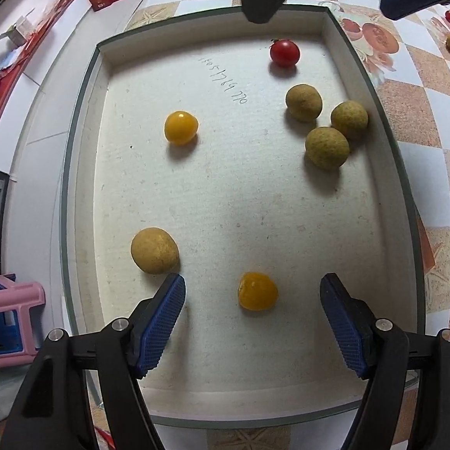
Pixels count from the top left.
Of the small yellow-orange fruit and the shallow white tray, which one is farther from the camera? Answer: The shallow white tray.
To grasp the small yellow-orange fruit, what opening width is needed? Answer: 2.3 centimetres.
